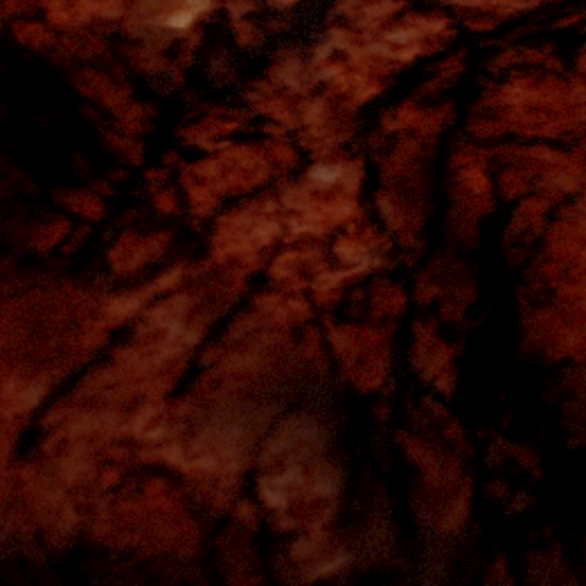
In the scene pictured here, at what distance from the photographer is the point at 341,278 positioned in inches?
183

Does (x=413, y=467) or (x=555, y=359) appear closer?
(x=413, y=467)

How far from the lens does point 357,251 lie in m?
4.68

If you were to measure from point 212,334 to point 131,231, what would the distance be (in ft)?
2.73

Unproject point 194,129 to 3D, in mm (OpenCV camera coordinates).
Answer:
(-648, -1096, 4773)

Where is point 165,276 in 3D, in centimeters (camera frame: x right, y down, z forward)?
(-76, -13, 458)

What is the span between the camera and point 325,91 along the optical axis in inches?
185

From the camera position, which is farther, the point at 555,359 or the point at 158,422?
the point at 555,359

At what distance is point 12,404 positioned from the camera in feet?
14.9

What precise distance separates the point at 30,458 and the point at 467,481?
2616 millimetres

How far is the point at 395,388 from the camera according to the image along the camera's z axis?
470 cm

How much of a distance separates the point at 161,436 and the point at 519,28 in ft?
11.7

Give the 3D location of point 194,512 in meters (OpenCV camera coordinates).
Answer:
(-0.53, 1.19, 4.58)

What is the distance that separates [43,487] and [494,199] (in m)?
3.21

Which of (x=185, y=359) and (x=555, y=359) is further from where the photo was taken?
(x=555, y=359)

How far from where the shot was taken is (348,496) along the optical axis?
4.65 metres

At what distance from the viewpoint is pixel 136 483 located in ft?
15.0

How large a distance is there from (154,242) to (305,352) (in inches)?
45.2

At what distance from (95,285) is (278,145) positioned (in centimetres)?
140

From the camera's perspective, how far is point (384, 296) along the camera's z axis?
4.74 m

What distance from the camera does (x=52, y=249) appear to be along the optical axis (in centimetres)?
502
